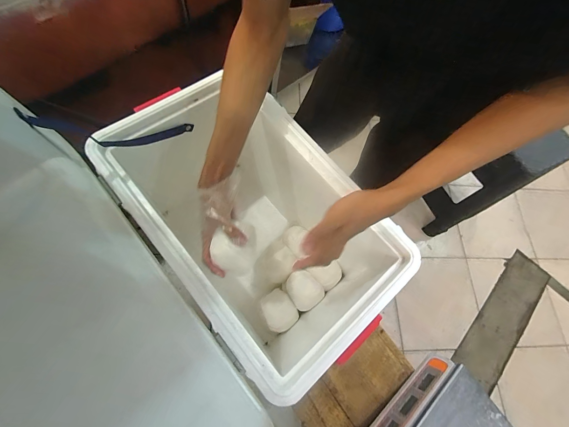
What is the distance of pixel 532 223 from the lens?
1534 millimetres

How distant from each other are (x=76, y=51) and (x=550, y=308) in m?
2.446

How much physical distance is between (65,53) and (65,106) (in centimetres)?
19.7

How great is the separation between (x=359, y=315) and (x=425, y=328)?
3.386ft

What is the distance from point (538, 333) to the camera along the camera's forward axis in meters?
1.291

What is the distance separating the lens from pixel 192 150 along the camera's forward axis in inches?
24.19

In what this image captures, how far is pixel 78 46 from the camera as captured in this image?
1091 millimetres

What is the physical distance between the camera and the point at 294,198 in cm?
63.7

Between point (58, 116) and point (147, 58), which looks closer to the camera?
point (58, 116)

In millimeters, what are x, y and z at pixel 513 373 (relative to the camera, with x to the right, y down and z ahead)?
(1007, 704, 1185)

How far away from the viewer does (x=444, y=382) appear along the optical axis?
638 mm

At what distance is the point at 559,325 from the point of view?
1328 millimetres

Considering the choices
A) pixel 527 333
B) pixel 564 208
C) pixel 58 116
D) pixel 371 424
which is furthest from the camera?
pixel 564 208

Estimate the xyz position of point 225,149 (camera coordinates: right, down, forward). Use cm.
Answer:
(-9.6, -10.4, 44.0)

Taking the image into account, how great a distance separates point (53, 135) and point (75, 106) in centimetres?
104.1

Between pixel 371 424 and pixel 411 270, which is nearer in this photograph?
pixel 411 270

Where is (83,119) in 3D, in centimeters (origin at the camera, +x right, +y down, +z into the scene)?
(-88.7, -41.7, 119.1)

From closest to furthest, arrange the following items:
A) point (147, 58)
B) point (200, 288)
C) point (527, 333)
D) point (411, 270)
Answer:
point (200, 288), point (411, 270), point (527, 333), point (147, 58)

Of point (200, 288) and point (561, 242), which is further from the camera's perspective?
point (561, 242)

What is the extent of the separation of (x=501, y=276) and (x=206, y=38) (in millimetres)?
2132

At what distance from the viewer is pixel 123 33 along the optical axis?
1268mm

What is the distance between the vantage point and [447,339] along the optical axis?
3.897ft

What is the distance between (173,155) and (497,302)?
1.599m
